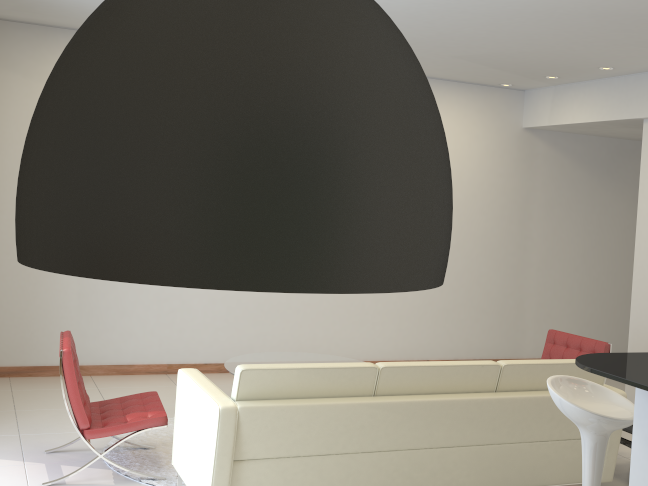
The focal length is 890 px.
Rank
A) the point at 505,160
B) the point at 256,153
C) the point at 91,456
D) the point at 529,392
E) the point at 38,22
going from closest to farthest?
the point at 256,153
the point at 529,392
the point at 91,456
the point at 38,22
the point at 505,160

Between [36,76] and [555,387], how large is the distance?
228 inches

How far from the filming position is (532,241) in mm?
10160

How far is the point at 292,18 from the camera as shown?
1030 millimetres

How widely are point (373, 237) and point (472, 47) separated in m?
6.85

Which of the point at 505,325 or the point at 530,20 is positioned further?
the point at 505,325

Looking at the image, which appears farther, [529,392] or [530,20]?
[530,20]

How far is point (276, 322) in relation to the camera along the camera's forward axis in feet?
29.9

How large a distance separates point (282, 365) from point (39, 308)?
4315 mm

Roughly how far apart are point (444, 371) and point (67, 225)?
4.15m

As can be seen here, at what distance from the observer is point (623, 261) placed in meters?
10.7

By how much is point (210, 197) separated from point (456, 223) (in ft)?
29.4

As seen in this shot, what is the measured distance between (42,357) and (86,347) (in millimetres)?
389

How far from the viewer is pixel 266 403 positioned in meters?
4.59

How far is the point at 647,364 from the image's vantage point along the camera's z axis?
361 centimetres

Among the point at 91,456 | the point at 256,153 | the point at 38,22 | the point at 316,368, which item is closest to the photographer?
the point at 256,153

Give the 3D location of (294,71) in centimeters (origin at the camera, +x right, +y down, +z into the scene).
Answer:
(-3, -19, 100)

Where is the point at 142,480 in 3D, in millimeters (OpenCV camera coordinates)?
(-1099, 1442, 5547)

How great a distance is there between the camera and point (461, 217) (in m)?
9.80

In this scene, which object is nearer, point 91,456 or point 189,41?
point 189,41

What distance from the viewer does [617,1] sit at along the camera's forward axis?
552cm

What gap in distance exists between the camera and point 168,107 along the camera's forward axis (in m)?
0.98

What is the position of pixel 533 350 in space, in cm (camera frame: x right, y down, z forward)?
(245, 126, 1027)
